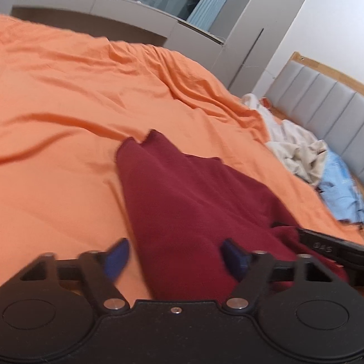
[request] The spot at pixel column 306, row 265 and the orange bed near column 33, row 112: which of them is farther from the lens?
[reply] orange bed near column 33, row 112
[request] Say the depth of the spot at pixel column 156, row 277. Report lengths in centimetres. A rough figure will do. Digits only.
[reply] 13
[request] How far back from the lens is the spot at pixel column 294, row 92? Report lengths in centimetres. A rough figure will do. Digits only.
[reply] 124
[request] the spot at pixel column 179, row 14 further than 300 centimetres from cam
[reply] no
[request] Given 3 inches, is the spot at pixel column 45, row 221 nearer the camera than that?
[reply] no
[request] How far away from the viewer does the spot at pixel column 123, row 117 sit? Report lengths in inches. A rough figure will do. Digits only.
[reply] 15
